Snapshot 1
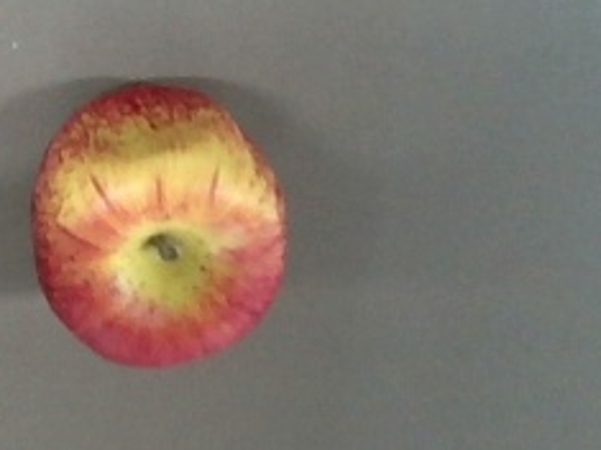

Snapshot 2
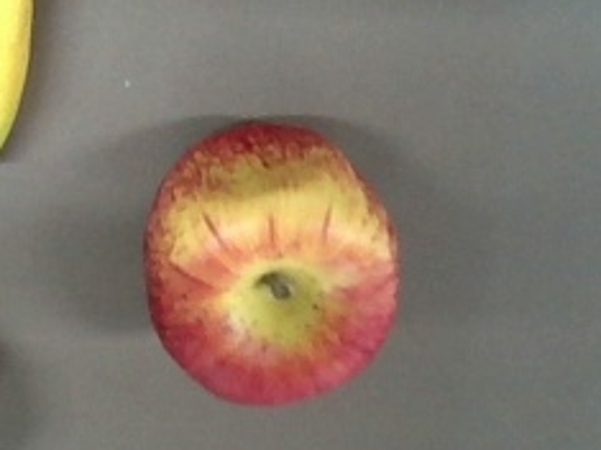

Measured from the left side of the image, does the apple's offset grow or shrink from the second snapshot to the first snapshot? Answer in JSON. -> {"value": "shrink"}
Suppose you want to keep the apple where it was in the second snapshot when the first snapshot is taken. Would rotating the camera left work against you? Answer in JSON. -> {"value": "no"}
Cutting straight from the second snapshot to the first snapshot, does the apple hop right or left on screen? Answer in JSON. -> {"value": "left"}
